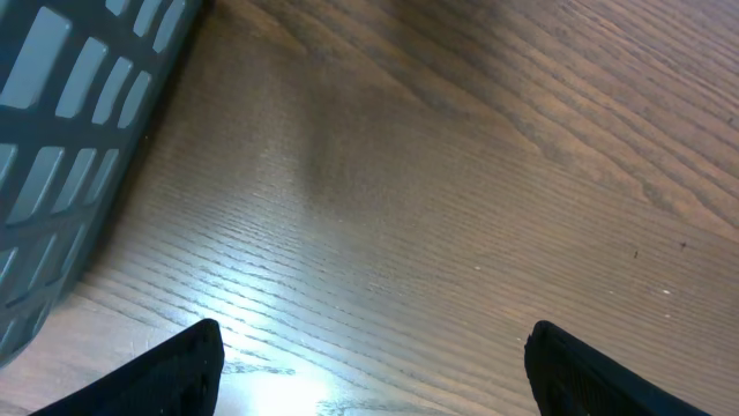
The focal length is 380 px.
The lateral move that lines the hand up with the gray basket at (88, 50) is 8.6 cm to the left.
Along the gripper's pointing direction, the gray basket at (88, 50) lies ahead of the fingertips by 5.2 cm.
